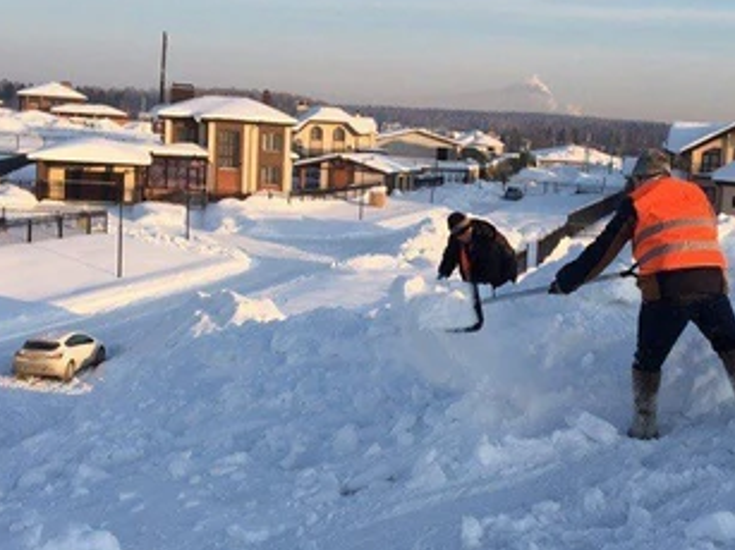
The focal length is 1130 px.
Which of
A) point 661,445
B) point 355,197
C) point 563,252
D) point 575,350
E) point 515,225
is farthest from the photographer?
point 355,197

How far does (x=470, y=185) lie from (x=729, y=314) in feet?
231

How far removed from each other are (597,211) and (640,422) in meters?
11.0

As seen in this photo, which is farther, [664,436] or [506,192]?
[506,192]

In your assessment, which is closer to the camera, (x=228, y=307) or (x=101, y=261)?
(x=228, y=307)

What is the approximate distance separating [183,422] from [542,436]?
2.78 metres

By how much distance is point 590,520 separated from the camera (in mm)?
5538

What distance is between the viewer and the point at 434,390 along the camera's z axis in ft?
26.3

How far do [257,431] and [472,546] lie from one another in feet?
9.09

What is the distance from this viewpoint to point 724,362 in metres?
6.60

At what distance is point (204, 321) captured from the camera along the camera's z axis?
12.4 m

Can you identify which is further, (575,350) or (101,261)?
(101,261)

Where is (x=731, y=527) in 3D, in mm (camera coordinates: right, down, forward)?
(1624, 1129, 4937)

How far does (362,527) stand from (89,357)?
55.5 ft

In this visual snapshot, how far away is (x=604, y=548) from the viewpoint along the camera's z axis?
5097mm

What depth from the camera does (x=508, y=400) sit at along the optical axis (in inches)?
303

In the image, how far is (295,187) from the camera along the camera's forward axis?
6696 cm

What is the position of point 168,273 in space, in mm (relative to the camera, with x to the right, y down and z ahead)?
(-6058, -41, 35241)

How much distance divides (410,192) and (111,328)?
44631 mm

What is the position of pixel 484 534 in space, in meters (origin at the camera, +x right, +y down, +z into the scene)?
(0.57, 1.26, 5.48)

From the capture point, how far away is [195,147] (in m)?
56.0

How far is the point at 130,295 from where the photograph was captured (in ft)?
104

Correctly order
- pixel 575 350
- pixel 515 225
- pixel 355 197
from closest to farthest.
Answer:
1. pixel 575 350
2. pixel 515 225
3. pixel 355 197
